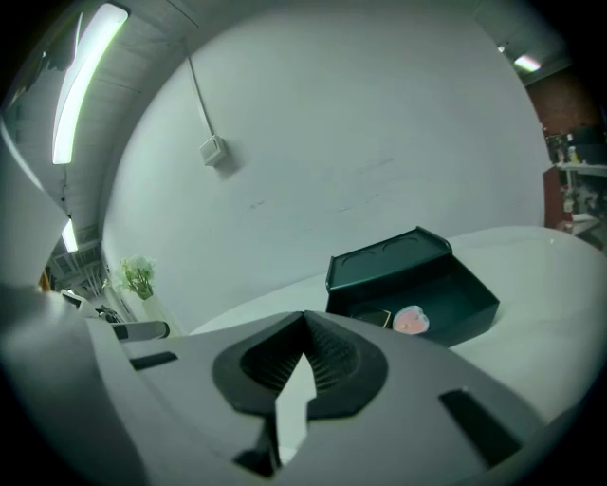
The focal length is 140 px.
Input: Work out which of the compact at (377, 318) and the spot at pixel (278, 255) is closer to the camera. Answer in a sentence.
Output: That's the compact at (377, 318).
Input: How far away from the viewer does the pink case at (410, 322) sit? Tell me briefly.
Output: 16.2 centimetres from the camera.
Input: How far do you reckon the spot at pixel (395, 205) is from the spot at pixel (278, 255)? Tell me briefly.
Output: 42.4 centimetres
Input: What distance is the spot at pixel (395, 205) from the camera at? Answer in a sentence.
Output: The spot at pixel (395, 205) sits about 39.2 centimetres away.
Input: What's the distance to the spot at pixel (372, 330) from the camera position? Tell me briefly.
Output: Roughly 7.0 centimetres.
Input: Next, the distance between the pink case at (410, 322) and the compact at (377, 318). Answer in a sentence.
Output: It comes to 6.6 centimetres.
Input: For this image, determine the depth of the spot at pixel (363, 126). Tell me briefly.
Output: 34.7 centimetres or so.
